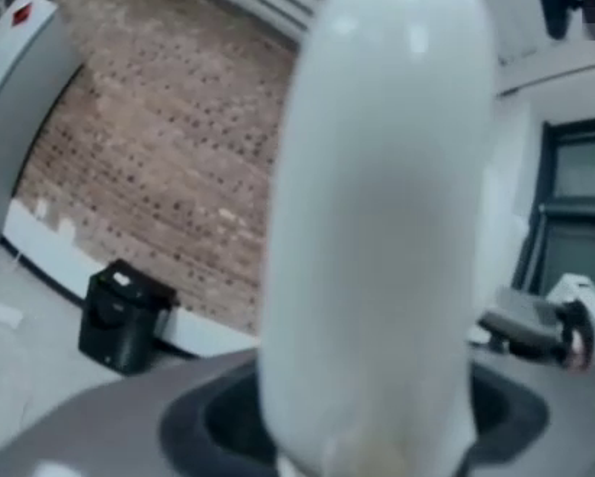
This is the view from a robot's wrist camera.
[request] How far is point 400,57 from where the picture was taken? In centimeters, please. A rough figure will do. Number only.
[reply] 6
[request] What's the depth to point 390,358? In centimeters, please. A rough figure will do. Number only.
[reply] 6
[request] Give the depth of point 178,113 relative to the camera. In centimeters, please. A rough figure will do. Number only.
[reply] 138
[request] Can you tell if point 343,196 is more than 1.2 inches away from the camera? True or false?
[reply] True.
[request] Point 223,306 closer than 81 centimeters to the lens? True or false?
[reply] False.
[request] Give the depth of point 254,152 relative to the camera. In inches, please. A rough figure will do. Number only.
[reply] 60
